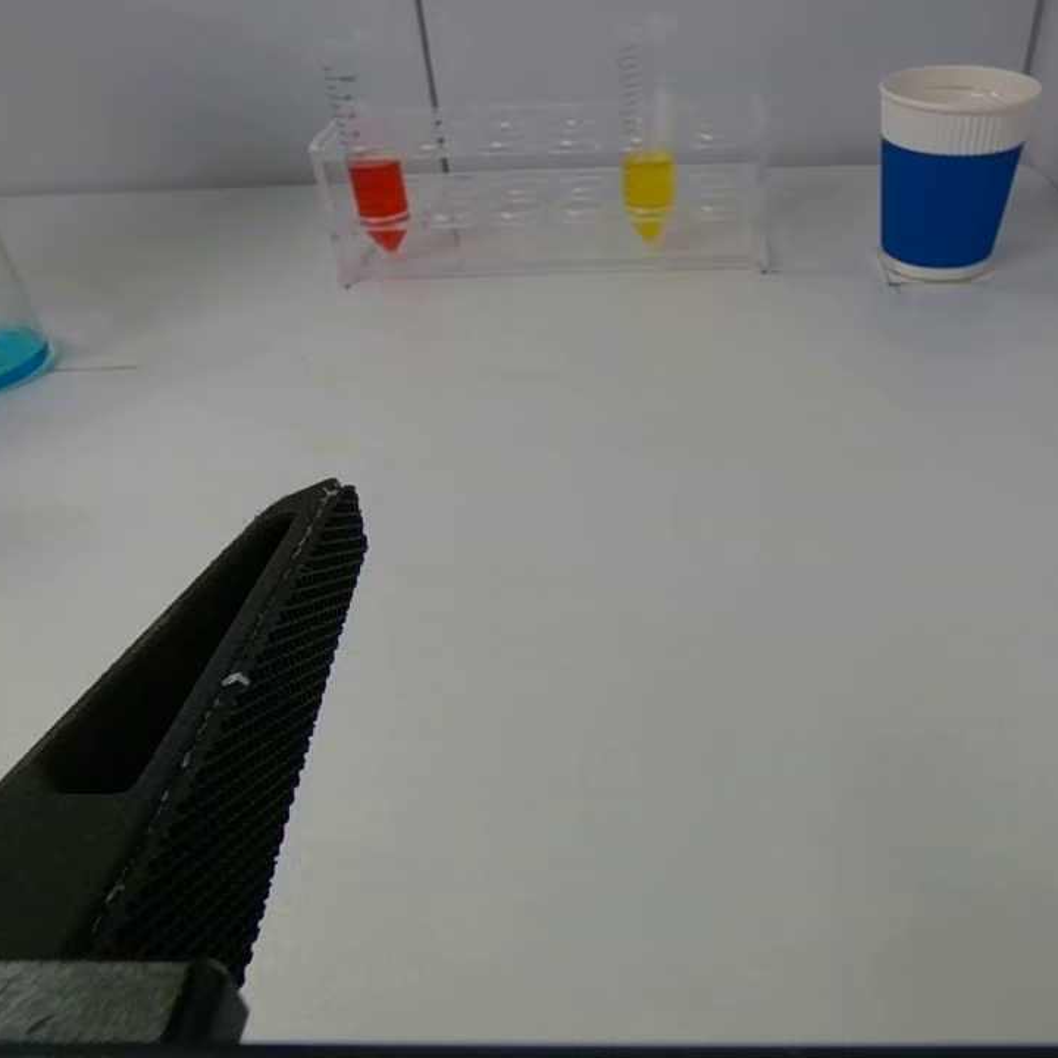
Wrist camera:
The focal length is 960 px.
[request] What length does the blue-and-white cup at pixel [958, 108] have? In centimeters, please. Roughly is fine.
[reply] 11 centimeters.
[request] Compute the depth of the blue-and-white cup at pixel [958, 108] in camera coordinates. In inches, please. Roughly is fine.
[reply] 17 inches.
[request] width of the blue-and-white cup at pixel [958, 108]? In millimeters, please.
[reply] 63 millimeters.
